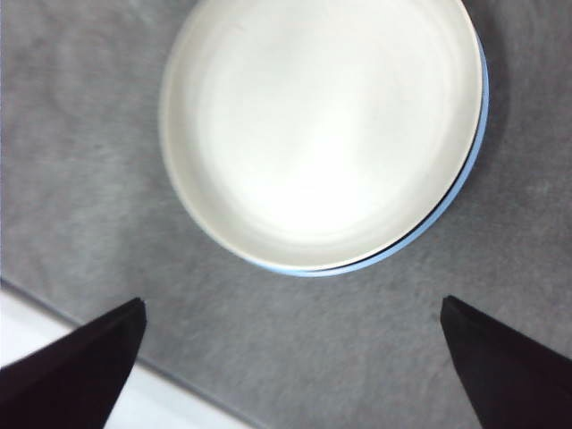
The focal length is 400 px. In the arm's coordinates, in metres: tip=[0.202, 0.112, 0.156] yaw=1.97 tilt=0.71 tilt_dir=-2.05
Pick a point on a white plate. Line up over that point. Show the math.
White plate: at (322, 125)
Where the gripper would land: (403, 294)
Offset right in the image ≈ -0.048 m
Offset up in the image ≈ 0.111 m
Image right, in the arm's axes = (cos(yaw), sin(yaw)) = (cos(1.97), sin(1.97)) = (-0.389, 0.921)
Image up, in the arm's axes = (-sin(yaw), cos(yaw)) = (-0.921, -0.389)
Move = offset right × image right + offset up × image up = -0.048 × (-0.389, 0.921) + 0.111 × (-0.921, -0.389) = (-0.084, -0.087) m
New position = tip + move = (0.202, 0.112) + (-0.084, -0.087) = (0.118, 0.025) m
Distance to move = √((-0.084)² + (-0.087)²) = 0.121 m
Lined up before moving (within 0.02 m)? 0.121 ≥ 0.02, so no
